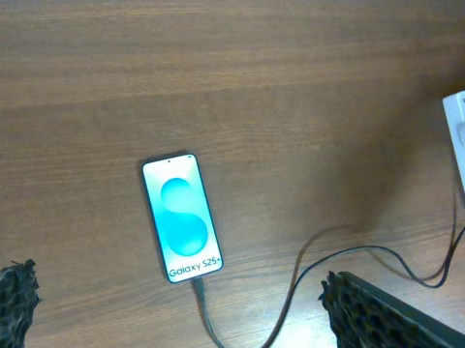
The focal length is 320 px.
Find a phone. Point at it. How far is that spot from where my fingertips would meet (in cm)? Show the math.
Where the fingertips would meet: pixel (183, 286), depth ≈ 9.5 cm
Phone: pixel (171, 174), depth ≈ 41.3 cm
Forward = object depth - fingertip depth = 41.3 - 9.5 = 31.8 cm
Right of the fingertips ≈ -1.8 cm
Down from the fingertips ≈ -3.4 cm
Distance = √(forward² + right² + down²) = √(31.8² + (-1.8)² + (-3.4)²) = 32.0 cm
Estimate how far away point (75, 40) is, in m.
0.420
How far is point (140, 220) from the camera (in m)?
0.406
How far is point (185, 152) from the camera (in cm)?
43.1
